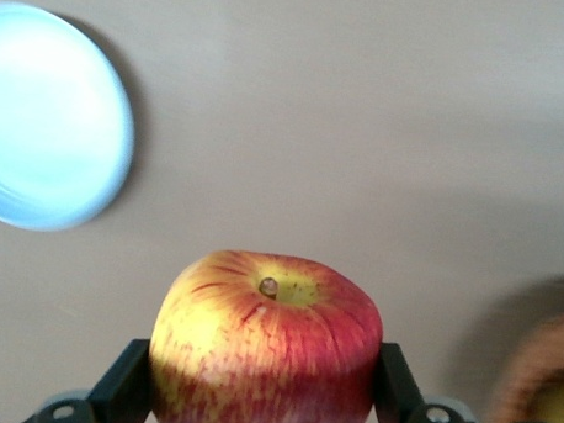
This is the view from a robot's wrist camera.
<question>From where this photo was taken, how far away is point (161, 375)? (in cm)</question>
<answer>13.7</answer>
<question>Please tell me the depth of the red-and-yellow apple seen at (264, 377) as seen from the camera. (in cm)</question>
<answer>12.4</answer>
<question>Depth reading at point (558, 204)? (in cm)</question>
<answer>41.3</answer>
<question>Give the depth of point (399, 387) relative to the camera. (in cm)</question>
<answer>12.8</answer>
